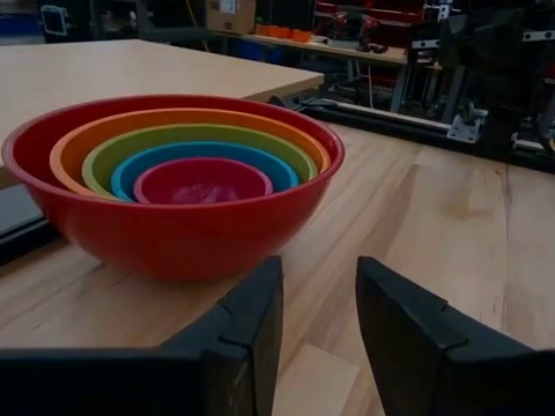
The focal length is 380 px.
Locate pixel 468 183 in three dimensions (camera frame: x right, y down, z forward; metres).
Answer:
(0.285, -0.037, 0.544)

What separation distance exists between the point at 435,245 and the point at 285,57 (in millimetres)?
3150

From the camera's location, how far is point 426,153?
64.4cm

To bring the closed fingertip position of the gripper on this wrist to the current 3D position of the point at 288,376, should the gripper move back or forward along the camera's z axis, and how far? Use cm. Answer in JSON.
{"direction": "forward", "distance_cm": 13.5}

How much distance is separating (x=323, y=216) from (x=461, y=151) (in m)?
0.38

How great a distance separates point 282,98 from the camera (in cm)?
83.8

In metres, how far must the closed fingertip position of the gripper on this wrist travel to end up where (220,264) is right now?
0.17

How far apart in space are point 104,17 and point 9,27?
2.410 feet

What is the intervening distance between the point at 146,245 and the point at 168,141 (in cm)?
18.1

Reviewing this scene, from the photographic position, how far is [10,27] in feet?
10.25

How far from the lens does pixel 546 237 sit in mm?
420

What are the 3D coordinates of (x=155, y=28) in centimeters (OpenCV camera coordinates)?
(-110.4, -163.3, 344.4)

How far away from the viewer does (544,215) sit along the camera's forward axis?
0.47m

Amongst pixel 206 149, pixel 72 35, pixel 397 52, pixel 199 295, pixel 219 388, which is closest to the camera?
pixel 219 388

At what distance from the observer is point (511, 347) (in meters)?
0.06

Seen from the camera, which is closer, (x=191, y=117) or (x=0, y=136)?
(x=191, y=117)

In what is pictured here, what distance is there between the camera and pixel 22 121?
525mm

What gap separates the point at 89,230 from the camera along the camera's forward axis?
0.780ft

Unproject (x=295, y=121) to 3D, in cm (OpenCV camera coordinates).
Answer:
(1.9, -9.0, 39.1)

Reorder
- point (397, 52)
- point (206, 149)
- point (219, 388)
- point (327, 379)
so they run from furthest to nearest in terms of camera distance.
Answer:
1. point (397, 52)
2. point (206, 149)
3. point (327, 379)
4. point (219, 388)

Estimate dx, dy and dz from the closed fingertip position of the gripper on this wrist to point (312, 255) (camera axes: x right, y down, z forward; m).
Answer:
(0.020, 0.026, 0.252)

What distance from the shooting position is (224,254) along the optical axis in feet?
0.85

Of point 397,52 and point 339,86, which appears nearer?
point 397,52

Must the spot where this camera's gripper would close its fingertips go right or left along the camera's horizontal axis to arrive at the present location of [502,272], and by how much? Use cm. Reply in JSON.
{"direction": "right", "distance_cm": 20.6}

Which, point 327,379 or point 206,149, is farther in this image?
point 206,149

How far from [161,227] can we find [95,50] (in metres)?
1.07

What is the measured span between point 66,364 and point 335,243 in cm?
35.5
